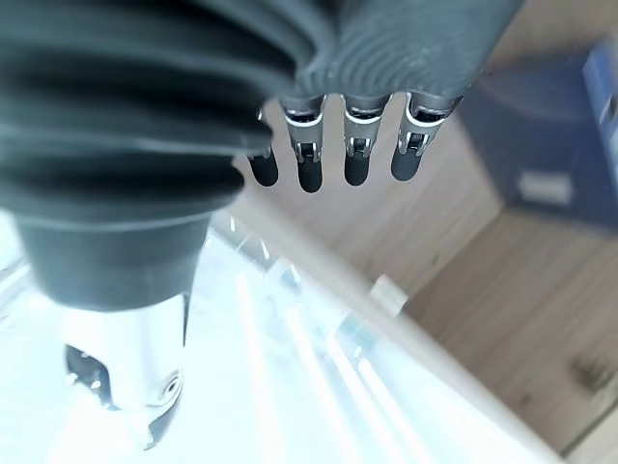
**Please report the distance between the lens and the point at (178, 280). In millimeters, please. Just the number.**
81

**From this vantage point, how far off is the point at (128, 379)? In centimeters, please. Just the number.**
11

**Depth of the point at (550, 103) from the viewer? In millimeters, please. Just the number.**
377

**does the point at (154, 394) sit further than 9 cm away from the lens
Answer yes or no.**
yes

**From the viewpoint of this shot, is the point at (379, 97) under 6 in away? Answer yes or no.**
yes

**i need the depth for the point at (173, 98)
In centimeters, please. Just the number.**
5

